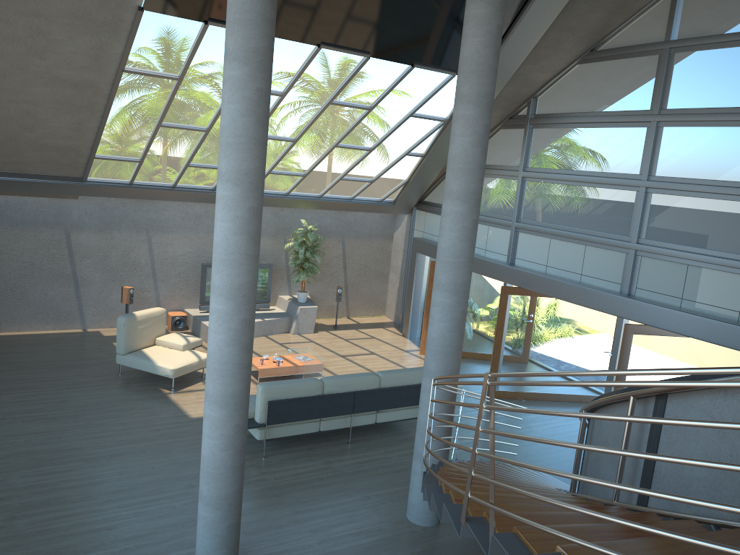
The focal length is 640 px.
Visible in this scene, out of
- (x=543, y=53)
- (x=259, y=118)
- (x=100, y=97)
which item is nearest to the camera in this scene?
(x=259, y=118)

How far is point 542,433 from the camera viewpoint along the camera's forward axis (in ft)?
31.8

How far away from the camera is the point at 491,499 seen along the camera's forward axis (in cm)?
299

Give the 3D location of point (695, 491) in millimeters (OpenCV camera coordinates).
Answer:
(1754, 1150, 3452)

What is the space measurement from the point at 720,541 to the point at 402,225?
1319cm

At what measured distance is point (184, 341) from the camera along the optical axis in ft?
35.0

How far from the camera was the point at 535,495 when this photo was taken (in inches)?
100

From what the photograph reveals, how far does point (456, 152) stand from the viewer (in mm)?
6234

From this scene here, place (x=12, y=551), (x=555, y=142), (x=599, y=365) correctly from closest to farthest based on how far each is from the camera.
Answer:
(x=12, y=551) → (x=555, y=142) → (x=599, y=365)

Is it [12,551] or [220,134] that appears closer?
[220,134]

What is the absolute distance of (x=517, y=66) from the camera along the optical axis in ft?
31.8

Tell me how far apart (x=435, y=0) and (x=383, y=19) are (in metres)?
0.70

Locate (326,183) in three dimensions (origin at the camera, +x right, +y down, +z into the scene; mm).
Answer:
(-882, -1902, 12925)

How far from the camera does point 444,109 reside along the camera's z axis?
1076 centimetres

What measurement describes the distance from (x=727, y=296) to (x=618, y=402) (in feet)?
15.1

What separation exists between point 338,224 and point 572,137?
6560 millimetres

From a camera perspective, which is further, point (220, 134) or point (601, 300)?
point (601, 300)

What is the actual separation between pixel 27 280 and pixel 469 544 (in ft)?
31.6

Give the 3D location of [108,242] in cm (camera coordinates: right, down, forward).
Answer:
(-518, -69, 1267)

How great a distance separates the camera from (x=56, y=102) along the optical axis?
29.2 ft

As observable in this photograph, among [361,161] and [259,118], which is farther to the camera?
[361,161]

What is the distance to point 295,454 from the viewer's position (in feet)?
27.0

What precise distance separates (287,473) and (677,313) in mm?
5335
